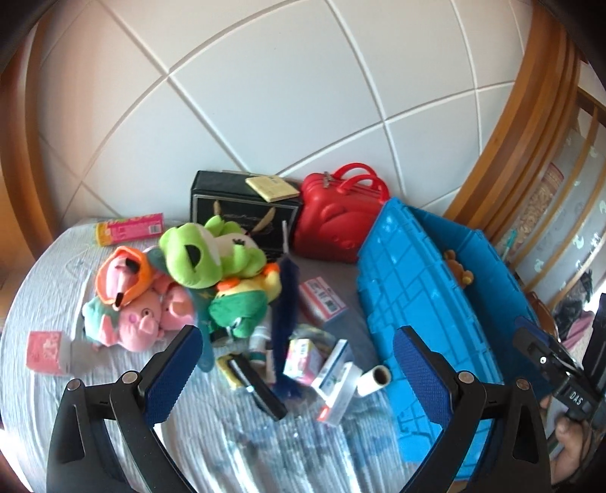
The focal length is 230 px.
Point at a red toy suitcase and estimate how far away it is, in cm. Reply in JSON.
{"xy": [337, 223], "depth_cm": 60.0}
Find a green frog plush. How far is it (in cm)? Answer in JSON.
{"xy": [197, 254], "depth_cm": 35.9}
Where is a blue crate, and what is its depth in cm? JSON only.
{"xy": [420, 303], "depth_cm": 36.7}
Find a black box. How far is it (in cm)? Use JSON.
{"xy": [242, 206], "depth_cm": 54.6}
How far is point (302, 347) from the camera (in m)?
0.423
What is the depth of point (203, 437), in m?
0.305
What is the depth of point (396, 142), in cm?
62.7
